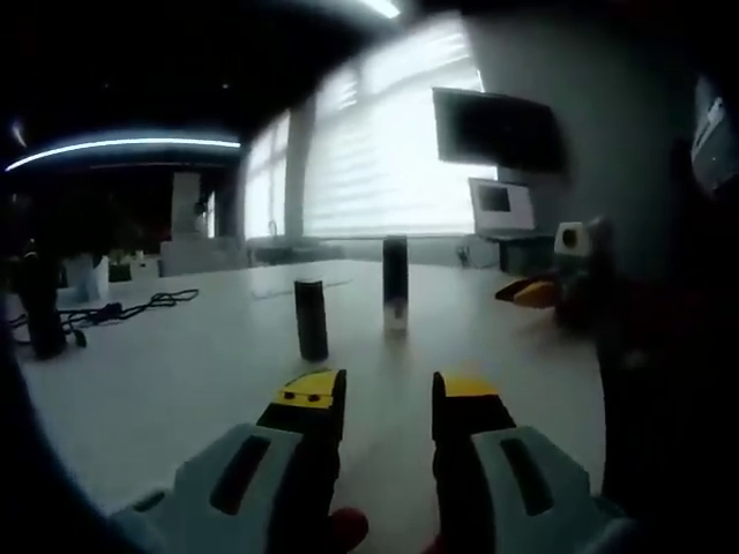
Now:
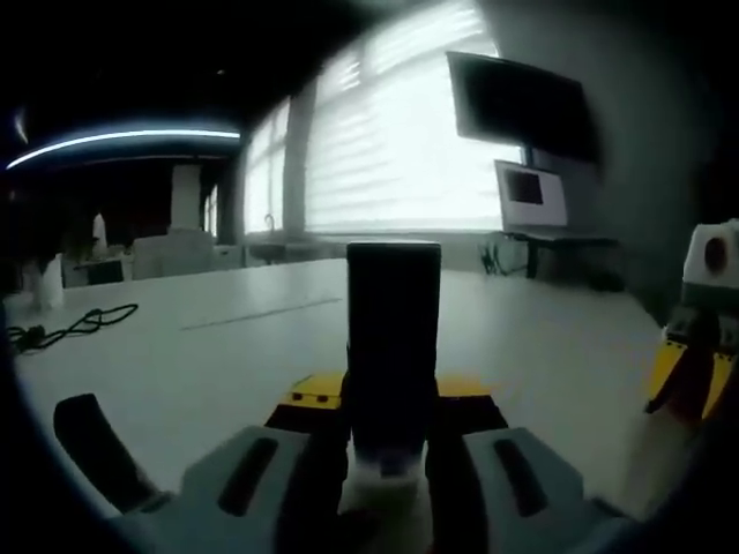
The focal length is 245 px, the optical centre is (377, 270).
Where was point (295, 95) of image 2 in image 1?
[294, 109]
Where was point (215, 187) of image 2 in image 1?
[212, 194]
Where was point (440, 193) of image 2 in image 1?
[427, 203]
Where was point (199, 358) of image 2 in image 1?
[277, 308]
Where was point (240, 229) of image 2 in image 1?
[241, 234]
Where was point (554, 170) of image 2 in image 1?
[523, 183]
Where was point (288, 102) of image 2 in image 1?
[287, 115]
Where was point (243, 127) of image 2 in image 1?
[243, 137]
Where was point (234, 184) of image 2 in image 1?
[235, 191]
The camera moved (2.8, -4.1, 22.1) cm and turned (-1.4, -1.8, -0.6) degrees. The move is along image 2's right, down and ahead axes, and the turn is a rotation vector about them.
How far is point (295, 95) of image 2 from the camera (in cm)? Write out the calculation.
Match in image 1: (294, 109)
Lens distortion: too large to triangulate
Estimated depth ≈ 229.6 cm
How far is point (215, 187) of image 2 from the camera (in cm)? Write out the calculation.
Match in image 1: (212, 194)
Lens distortion: too large to triangulate
Estimated depth ≈ 428.2 cm
